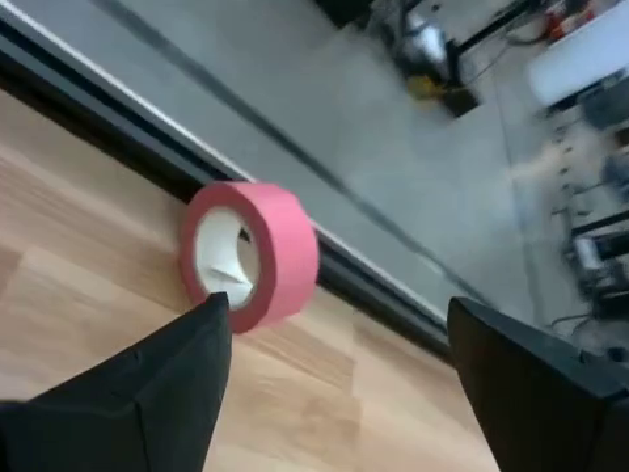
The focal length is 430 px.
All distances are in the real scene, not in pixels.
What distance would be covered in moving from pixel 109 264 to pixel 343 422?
0.181 m

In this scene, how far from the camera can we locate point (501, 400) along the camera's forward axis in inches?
3.26

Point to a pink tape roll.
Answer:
[250, 256]

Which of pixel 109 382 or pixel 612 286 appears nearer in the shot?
pixel 109 382

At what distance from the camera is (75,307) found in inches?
7.23

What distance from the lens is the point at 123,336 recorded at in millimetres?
195

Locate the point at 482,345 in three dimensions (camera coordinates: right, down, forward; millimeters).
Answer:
(35, 23, 89)

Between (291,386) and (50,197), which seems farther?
(291,386)

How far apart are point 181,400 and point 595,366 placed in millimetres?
69

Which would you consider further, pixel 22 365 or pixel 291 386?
pixel 291 386

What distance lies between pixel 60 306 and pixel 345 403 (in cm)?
19.0

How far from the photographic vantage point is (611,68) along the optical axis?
11.114ft

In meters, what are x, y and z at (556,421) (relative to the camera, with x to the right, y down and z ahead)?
(0.039, 0.030, 0.068)

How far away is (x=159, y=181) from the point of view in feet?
0.790

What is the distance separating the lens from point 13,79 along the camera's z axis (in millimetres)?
197

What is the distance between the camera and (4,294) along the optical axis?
0.166 metres

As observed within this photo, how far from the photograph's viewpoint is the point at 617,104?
3.503 m

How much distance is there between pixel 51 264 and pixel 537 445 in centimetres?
19.2
